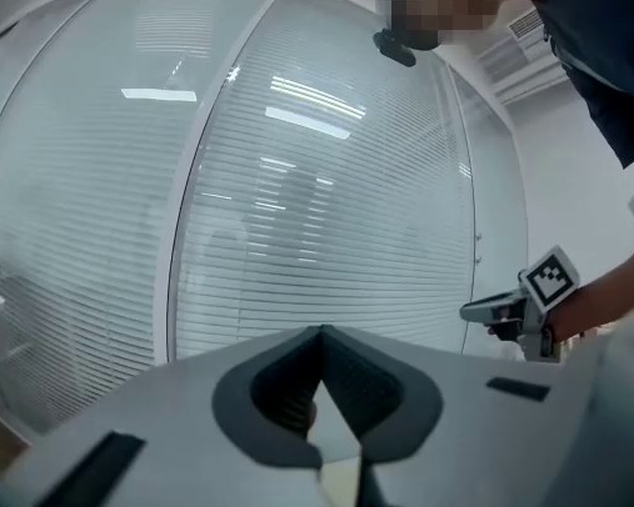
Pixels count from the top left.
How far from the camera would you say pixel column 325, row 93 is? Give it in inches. That's 16.6 in.
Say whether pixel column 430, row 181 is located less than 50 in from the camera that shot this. yep
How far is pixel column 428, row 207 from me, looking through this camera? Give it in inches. 22.5 in, roughly.
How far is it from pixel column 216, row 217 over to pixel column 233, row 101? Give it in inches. I'd say 11.2 in.
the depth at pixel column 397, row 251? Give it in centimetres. Roughly 53.3 cm from the viewpoint.
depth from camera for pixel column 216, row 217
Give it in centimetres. Approximately 36.8 cm.
